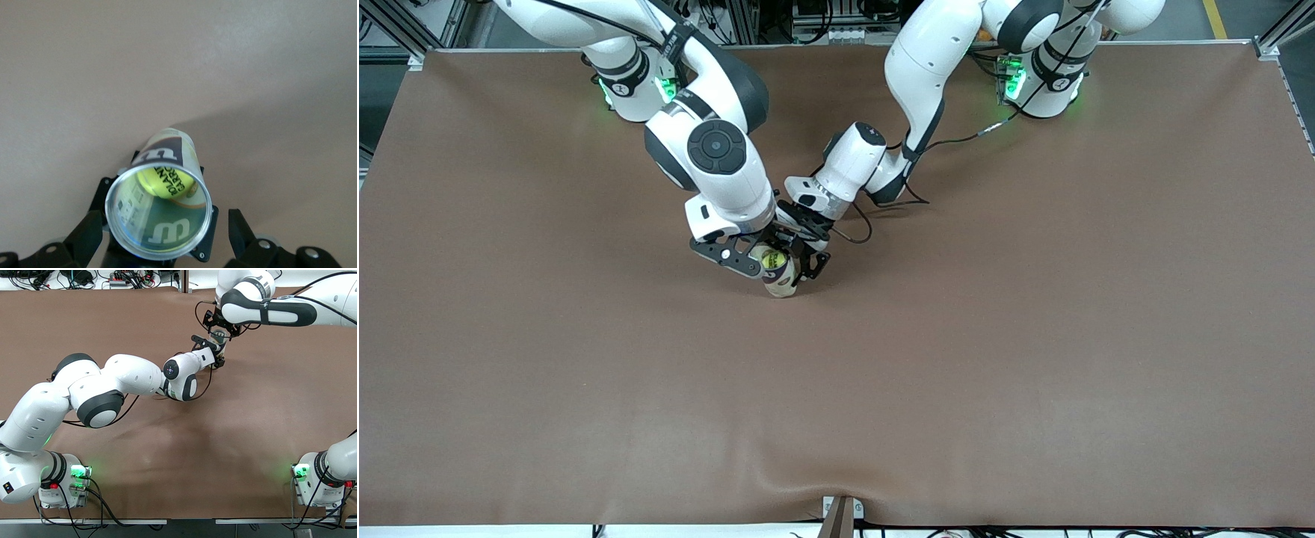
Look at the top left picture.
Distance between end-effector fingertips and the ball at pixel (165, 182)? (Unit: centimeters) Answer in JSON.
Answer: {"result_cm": 4.1}
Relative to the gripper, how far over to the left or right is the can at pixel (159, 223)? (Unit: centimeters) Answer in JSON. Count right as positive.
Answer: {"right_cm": -0.7}
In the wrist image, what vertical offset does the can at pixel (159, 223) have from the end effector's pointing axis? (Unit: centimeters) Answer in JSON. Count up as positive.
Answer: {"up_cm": -1.8}
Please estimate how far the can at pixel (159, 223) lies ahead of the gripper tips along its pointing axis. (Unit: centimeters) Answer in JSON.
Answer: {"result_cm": 1.7}
